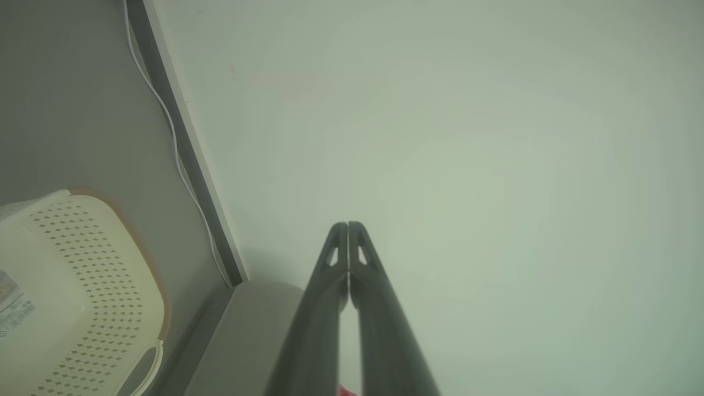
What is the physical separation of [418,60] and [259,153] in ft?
1.556

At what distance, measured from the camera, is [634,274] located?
84.9cm

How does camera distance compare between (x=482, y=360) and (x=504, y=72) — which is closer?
(x=504, y=72)

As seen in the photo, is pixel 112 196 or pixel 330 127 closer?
pixel 112 196

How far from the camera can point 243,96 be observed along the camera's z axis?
67.7 cm

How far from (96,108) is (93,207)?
10.93 inches

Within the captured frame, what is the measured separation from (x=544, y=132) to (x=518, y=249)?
376 mm

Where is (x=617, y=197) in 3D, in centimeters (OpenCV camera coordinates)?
(75.2, -3.5, 73.9)

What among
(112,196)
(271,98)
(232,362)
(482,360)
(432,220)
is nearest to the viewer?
(112,196)

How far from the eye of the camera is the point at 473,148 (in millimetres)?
709

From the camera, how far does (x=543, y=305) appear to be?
3.084ft

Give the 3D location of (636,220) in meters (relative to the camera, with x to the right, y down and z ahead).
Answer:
(0.844, 0.035, 0.765)

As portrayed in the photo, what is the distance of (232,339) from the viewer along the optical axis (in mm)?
660

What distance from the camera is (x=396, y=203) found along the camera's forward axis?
0.806 meters

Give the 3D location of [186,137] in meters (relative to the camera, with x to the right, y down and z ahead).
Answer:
(-0.461, -0.199, 0.728)

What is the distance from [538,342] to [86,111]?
5.066ft

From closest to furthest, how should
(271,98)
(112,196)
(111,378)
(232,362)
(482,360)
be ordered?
(111,378), (112,196), (232,362), (271,98), (482,360)

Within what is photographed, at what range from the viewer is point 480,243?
85.3 centimetres

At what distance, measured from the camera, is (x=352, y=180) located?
776mm

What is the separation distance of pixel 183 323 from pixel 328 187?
0.556 meters

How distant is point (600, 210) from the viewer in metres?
0.762

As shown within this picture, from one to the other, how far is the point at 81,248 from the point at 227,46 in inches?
20.26

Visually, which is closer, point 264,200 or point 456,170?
point 456,170
